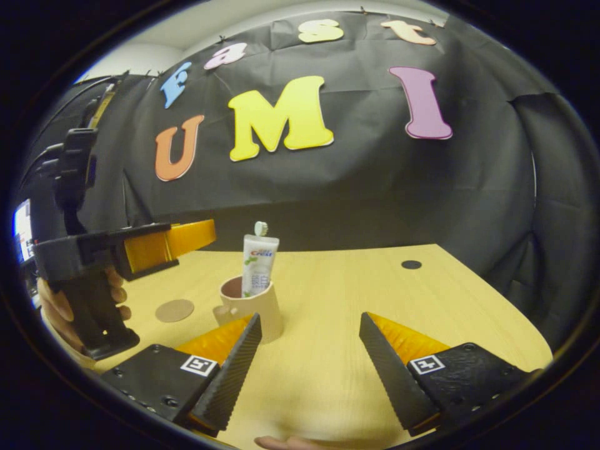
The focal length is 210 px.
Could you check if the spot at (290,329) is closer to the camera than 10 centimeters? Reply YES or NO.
NO
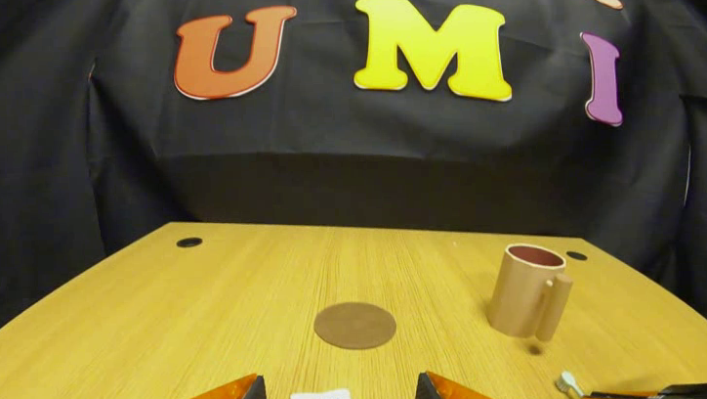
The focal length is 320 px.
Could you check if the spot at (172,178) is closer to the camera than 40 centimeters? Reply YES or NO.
NO
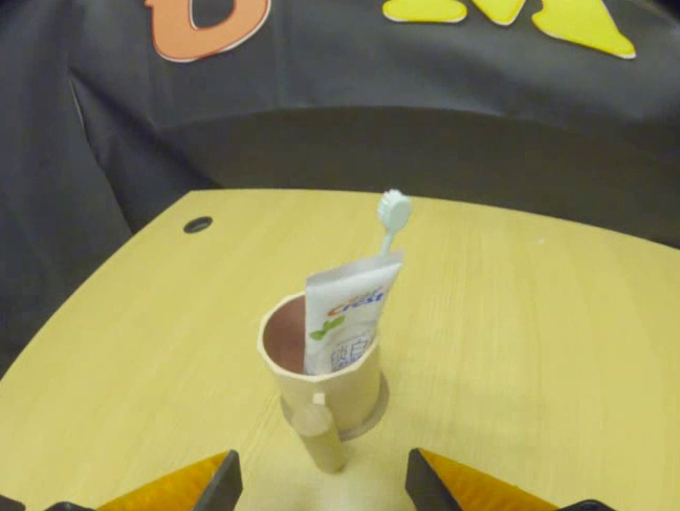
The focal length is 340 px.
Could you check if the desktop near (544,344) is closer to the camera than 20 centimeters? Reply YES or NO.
NO
